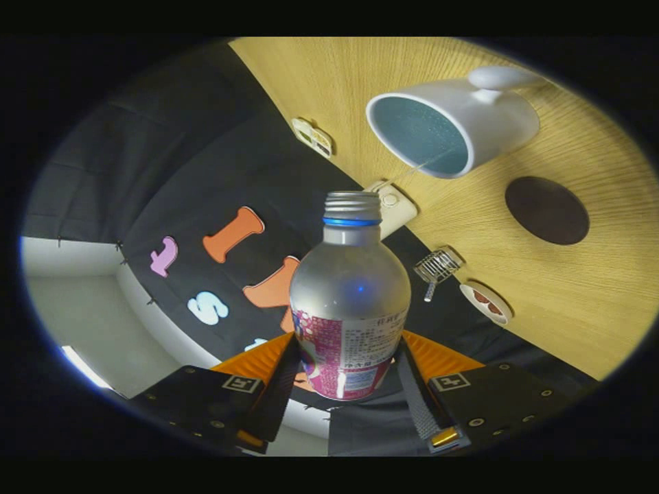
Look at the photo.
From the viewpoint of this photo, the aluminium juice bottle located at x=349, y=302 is 9.2 centimeters away.
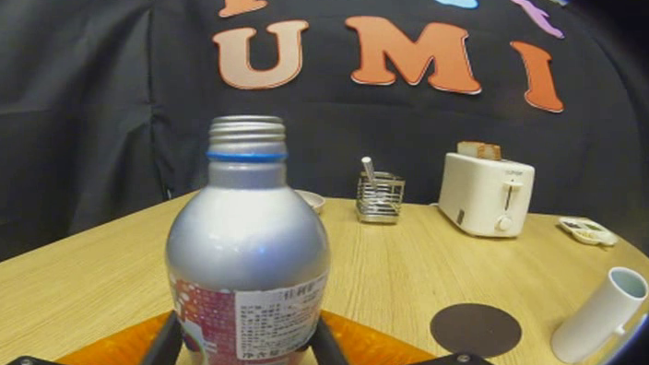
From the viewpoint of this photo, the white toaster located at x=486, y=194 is 47.8 centimeters away.
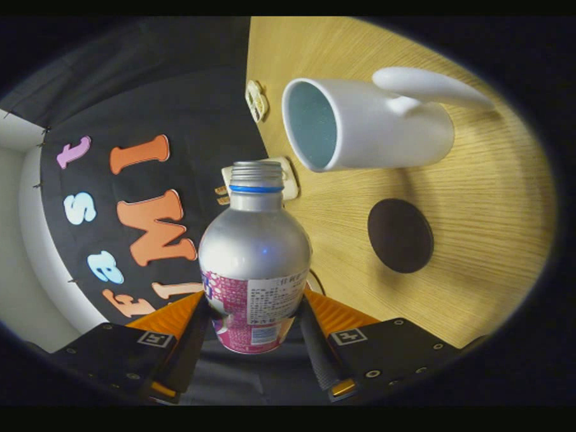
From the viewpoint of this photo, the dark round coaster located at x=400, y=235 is 17.3 centimeters away.
